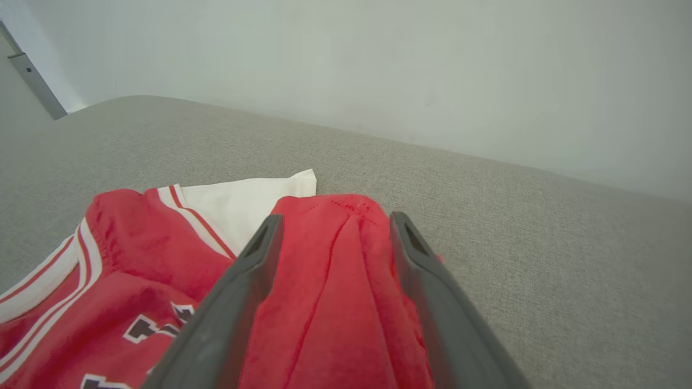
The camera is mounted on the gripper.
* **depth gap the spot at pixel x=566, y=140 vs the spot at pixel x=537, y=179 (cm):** 13
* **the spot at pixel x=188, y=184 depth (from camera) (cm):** 25
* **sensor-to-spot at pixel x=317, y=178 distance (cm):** 25
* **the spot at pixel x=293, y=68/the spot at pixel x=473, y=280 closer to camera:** spot at pixel x=473, y=280
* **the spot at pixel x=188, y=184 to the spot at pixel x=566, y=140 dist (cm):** 50
